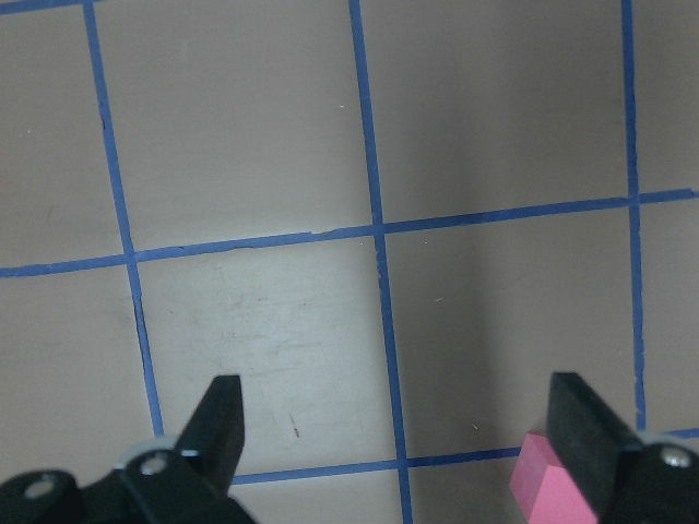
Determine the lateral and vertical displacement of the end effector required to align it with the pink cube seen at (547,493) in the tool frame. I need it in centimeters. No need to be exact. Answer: 15 cm to the right, then 22 cm down.
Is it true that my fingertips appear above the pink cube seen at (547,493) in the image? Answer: Yes.
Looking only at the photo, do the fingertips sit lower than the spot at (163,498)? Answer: No.
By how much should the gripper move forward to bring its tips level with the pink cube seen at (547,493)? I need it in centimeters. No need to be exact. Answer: Approx. 25 cm.
